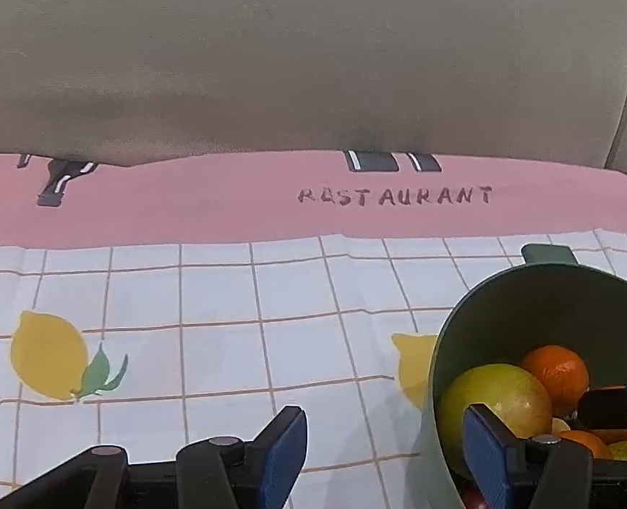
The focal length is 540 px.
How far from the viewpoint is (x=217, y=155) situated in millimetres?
445

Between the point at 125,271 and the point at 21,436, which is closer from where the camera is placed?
the point at 21,436

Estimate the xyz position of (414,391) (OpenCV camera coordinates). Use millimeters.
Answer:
(57, 78, 298)

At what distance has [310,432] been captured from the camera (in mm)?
276

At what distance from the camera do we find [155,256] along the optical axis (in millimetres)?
354

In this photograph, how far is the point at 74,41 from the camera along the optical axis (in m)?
0.398

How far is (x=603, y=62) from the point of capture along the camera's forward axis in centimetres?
48.1

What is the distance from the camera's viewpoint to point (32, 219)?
1.162 feet

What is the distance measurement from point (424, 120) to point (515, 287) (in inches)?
9.92

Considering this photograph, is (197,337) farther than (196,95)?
No

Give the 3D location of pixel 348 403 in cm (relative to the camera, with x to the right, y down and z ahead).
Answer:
(1.8, 8.2, 29.0)

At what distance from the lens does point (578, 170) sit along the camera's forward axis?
1.645 feet

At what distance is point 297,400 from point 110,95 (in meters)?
0.304

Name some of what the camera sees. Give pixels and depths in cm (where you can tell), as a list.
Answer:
- mango [492, 398]
- beige sofa backrest [308, 22]: 42.6 cm
- bowl [562, 283]: 27.9 cm
- lemon-print cloth [163, 327]: 31.4 cm

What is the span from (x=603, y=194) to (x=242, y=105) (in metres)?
0.350

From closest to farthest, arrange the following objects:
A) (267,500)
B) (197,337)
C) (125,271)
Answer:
1. (267,500)
2. (197,337)
3. (125,271)

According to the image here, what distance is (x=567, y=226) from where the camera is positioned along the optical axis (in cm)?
42.8

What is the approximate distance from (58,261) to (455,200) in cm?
31.0
